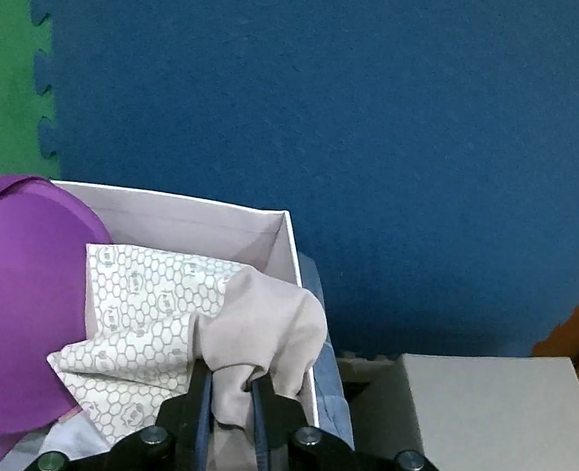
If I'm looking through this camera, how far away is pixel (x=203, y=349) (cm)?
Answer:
I'd say 10.9 centimetres.
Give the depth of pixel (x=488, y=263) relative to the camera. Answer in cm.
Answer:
Close to 42.5 centimetres.
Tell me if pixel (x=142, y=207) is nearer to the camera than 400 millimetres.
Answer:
Yes.
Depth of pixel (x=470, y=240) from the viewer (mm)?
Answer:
About 393 millimetres from the camera.
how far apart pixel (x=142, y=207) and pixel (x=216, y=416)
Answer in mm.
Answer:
Roughly 121 millimetres.
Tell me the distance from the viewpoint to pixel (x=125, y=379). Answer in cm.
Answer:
That's 10.9 centimetres.
